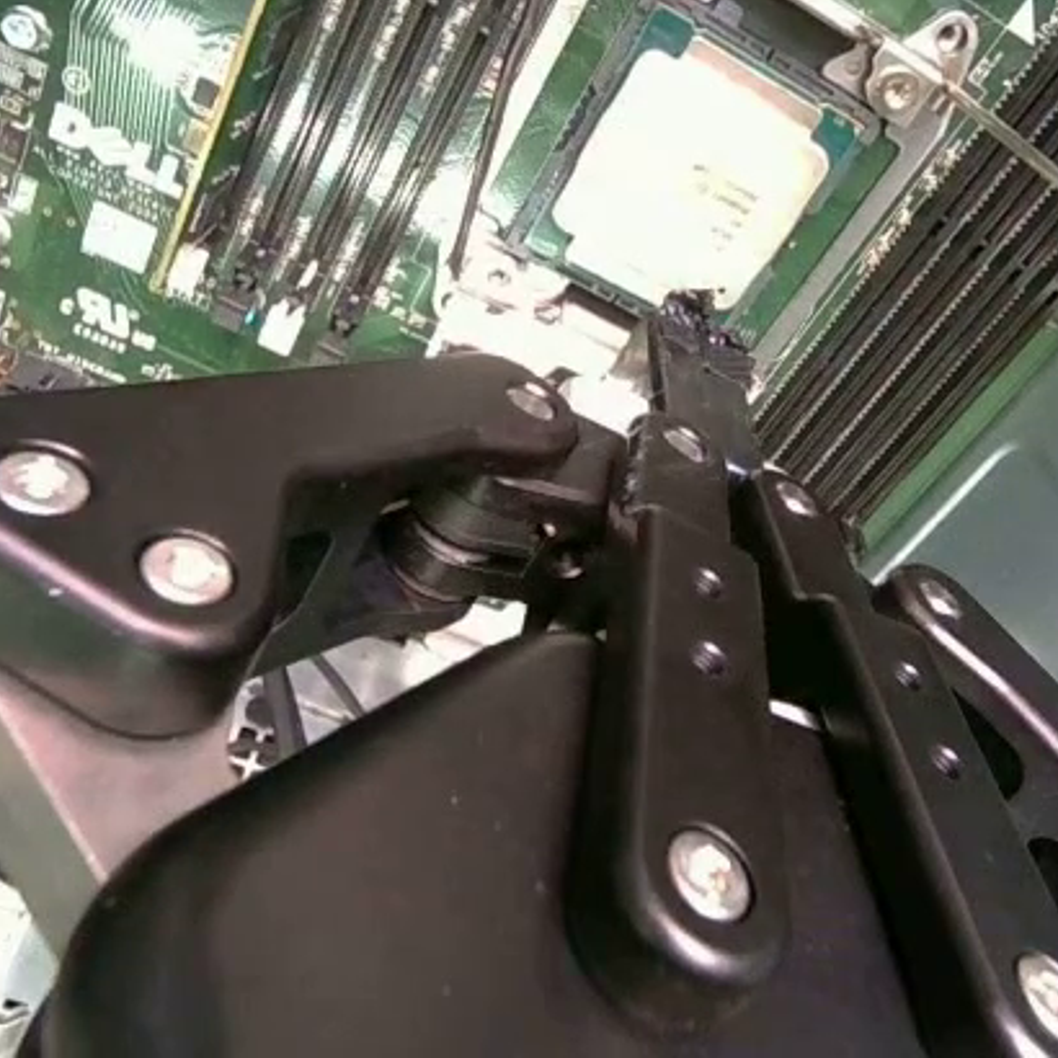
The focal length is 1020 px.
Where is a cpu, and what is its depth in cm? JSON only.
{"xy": [692, 179], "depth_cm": 19.3}
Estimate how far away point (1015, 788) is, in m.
0.106
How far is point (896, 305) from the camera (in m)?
0.216
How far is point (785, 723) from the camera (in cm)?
9.4
